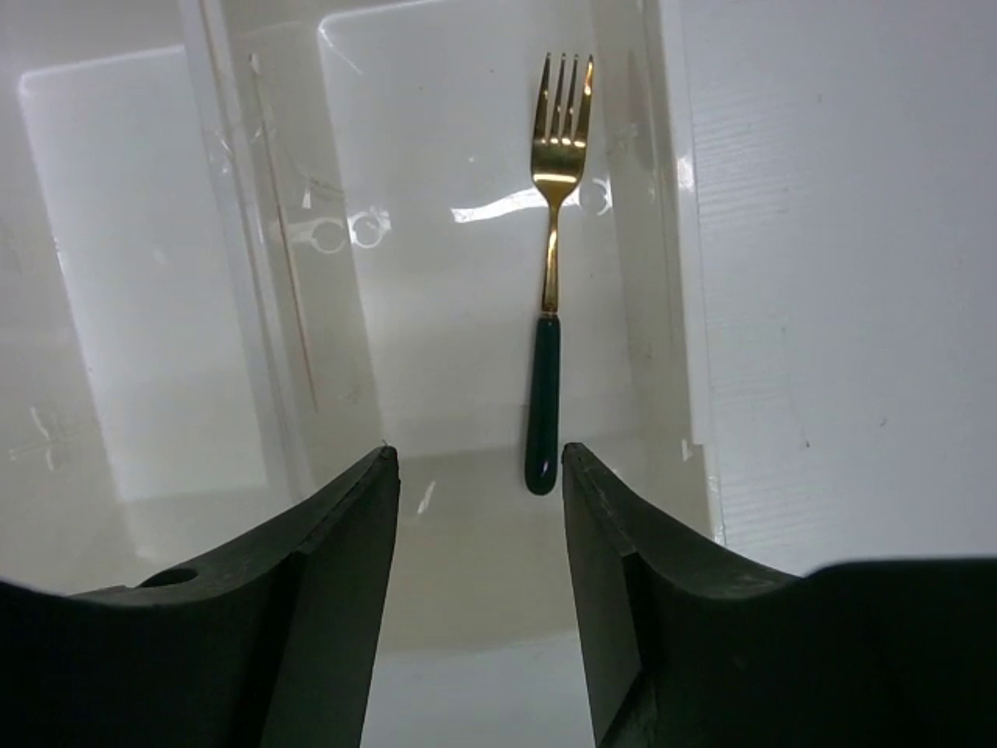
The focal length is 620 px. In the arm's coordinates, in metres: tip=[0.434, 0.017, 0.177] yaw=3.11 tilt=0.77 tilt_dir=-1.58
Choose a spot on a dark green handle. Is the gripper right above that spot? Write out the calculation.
Dark green handle: pixel (546, 390)
Going straight down, the gripper lands at: (496, 387)
Error right in the picture ≈ 0.023 m
Error up in the picture ≈ -0.001 m
Picture right, in the arm's axes = (cos(yaw), sin(yaw)) = (cos(3.11), sin(3.11)) = (-1.000, 0.032)
Picture up, in the arm's axes = (-sin(yaw), cos(yaw)) = (-0.032, -1.000)
Move = error right × picture right + error up × picture up = 0.023 × (-1.000, 0.032) + (-0.001) × (-0.032, -1.000) = (-0.023, 0.002) m
Target = tip + move = (0.434, 0.017) + (-0.023, 0.002) = (0.411, 0.019) m
Length of the move = √((-0.023)² + 0.002²) = 0.023 m
Lined up (within 0.02 m)? 0.023 ≥ 0.02, so no
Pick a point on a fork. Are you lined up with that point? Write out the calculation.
Fork: pixel (558, 147)
Going straight down, the gripper lands at: (496, 387)
Error right in the picture ≈ 0.029 m
Error up in the picture ≈ 0.107 m
Picture right, in the arm's axes = (cos(yaw), sin(yaw)) = (cos(3.11), sin(3.11)) = (-1.000, 0.032)
Picture up, in the arm's axes = (-sin(yaw), cos(yaw)) = (-0.032, -1.000)
Move = error right × picture right + error up × picture up = 0.029 × (-1.000, 0.032) + 0.107 × (-0.032, -1.000) = (-0.032, -0.106) m
Target = tip + move = (0.434, 0.017) + (-0.032, -0.106) = (0.402, -0.089) m
Length of the move = √((-0.032)² + (-0.106)²) = 0.111 m
Lined up (within 0.02 m)? 0.111 ≥ 0.02, so no
